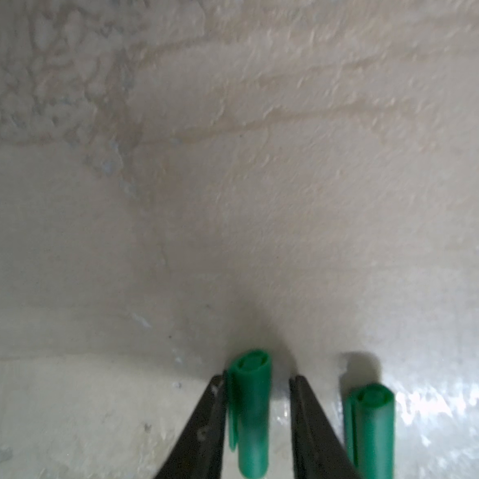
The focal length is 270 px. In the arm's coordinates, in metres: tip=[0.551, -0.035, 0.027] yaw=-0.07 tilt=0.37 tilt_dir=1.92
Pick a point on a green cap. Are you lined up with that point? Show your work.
Green cap: at (250, 414)
Where the gripper would land: (261, 391)
Error right in the image ≈ -0.003 m
Error up in the image ≈ -0.004 m
Image right, in the arm's axes = (cos(yaw), sin(yaw)) = (cos(-0.07), sin(-0.07)) = (0.998, -0.070)
Image up, in the arm's axes = (-sin(yaw), cos(yaw)) = (0.070, 0.998)
Move = error right × image right + error up × image up = -0.003 × (0.998, -0.070) + (-0.004) × (0.070, 0.998) = (-0.003, -0.004) m
New position = tip + move = (0.551, -0.035) + (-0.003, -0.004) = (0.548, -0.039) m
Distance to move = √((-0.003)² + (-0.004)²) = 0.005 m
Lined up (within 0.02 m)? 0.005 < 0.02, so yes
